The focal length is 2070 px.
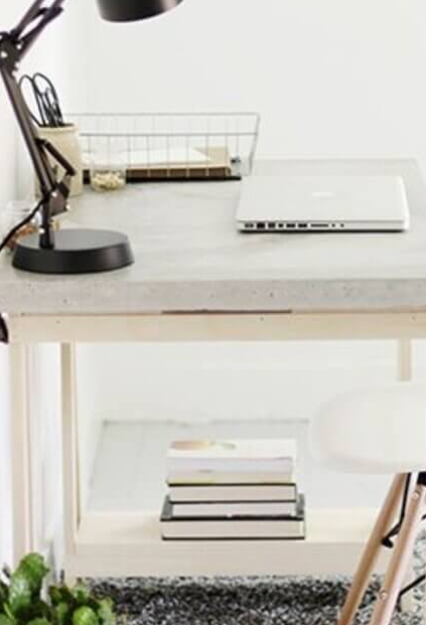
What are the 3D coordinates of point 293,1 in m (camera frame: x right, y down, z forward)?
(0.19, -0.73, 4.79)

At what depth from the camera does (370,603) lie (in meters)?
3.65

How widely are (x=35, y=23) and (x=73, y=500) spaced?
982mm

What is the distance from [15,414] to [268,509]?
87 centimetres

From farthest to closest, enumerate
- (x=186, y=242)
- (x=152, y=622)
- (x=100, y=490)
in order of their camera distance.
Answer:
(x=100, y=490), (x=152, y=622), (x=186, y=242)

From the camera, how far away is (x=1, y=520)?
10.2 feet

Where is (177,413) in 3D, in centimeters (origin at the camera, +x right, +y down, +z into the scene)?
(-8, 24, 496)

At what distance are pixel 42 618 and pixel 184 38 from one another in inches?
93.6

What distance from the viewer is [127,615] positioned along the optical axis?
364 cm

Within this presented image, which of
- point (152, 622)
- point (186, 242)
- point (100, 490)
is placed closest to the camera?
point (186, 242)

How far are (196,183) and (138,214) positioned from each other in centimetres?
33

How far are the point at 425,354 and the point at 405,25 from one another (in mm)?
815

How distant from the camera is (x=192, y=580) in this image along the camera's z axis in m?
3.84

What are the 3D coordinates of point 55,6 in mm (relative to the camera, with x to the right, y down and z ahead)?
(-206, -402, 2711)

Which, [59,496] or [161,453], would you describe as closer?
[59,496]

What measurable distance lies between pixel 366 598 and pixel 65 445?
597mm

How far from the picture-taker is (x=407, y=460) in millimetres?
3079

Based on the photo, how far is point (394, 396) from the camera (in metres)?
3.37

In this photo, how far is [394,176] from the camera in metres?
3.43

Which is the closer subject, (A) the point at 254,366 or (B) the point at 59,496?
(B) the point at 59,496

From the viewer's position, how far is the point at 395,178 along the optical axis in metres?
3.36

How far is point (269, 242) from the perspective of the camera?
2.95 metres
